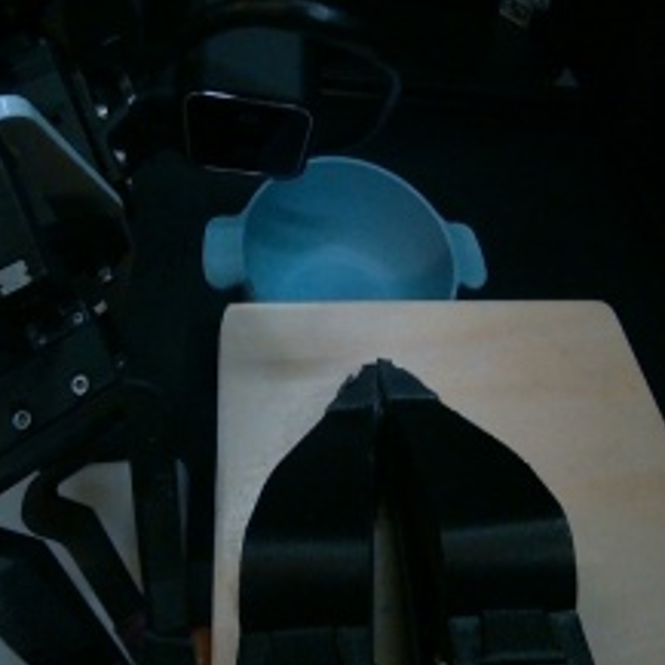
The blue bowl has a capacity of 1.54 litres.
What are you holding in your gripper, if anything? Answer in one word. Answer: Nothing
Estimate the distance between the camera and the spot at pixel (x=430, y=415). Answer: 106 mm
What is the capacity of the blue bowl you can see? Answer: The blue bowl has a capacity of 1.54 litres.
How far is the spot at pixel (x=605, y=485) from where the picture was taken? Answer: 143 mm
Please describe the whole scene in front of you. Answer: My closed black gripper is above a light wooden board, with a light blue two-handled bowl just beyond it. The surroundings are dark, with black mechanical parts on the left and a dark rounded rectangular object with a pale rim near the bowl.
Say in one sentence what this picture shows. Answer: A dim view from my wrist shows my black gripper over a pale wooden board, with a blue bowl behind the board and dark equipment to the left.
